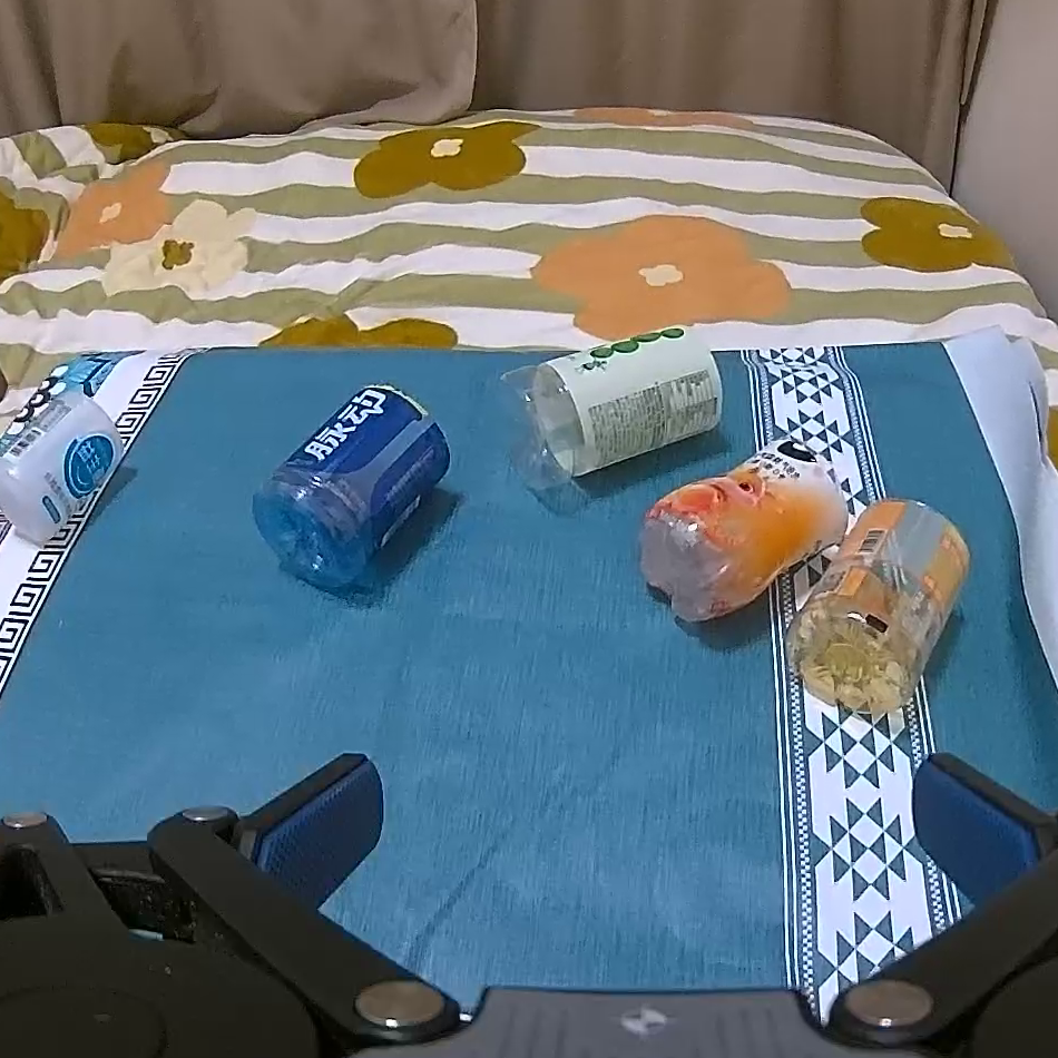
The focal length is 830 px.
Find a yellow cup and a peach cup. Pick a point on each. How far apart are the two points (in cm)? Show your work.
Yellow cup: at (880, 606), depth ≈ 31.8 cm
Peach cup: at (735, 534), depth ≈ 34.8 cm
Difference in the image plane ≈ 6.2 cm
Depth difference = 34.8 − 31.8 = 3.0 cm
Total distance = √(difference in the image plane² + depth difference²) = √(6.2² + 3.0²) = 6.9 cm
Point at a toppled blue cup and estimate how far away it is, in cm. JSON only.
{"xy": [353, 502], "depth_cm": 35.9}
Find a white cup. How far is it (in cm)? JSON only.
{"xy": [56, 456], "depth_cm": 38.0}
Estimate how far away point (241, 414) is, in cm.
47.6
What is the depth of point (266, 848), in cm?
9.3
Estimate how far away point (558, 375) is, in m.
0.40
